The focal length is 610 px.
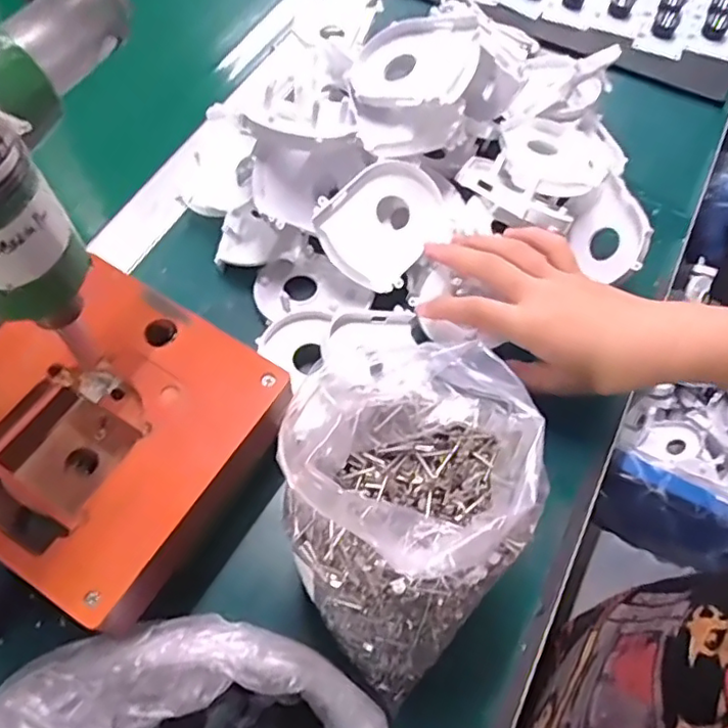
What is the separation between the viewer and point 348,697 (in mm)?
293

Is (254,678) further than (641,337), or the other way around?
(641,337)

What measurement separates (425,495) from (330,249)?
182 mm

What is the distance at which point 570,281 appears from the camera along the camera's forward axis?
36.2cm

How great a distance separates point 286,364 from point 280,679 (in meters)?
0.179

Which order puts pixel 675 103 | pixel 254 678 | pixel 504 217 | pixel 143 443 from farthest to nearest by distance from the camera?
1. pixel 675 103
2. pixel 504 217
3. pixel 143 443
4. pixel 254 678

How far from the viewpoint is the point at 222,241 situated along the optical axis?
0.430 m

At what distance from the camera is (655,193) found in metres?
0.486

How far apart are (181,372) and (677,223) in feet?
1.256

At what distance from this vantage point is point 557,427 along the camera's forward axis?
396 mm

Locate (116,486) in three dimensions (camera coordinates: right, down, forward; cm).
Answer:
(-12.4, 6.1, 30.3)

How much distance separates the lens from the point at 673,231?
0.462 meters

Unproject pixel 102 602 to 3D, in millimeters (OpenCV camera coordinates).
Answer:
(-119, 108, 276)

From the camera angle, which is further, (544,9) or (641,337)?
(544,9)

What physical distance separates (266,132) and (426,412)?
200mm

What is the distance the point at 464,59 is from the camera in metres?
0.370

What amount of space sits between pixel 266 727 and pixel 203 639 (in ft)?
0.207

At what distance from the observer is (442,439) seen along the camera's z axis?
300mm

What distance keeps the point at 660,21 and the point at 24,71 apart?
22.26 inches

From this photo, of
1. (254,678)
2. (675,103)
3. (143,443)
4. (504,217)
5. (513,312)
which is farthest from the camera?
(675,103)

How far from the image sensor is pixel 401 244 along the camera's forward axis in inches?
15.88

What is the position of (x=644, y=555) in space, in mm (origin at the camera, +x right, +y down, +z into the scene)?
(248, 169, 536)

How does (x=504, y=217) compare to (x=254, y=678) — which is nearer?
(x=254, y=678)
